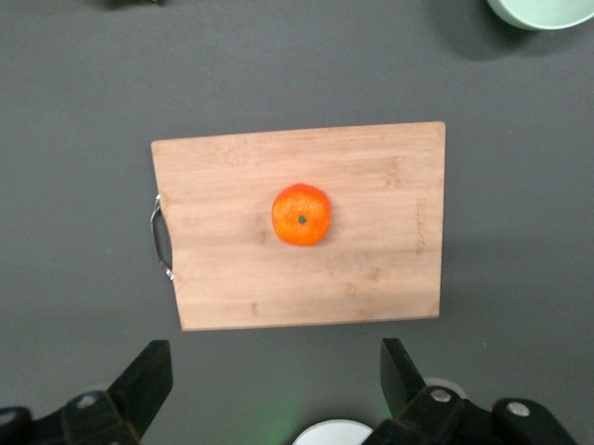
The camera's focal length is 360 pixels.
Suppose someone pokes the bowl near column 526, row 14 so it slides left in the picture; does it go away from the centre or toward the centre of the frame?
Toward the centre.
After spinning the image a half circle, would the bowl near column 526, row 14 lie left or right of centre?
Left.
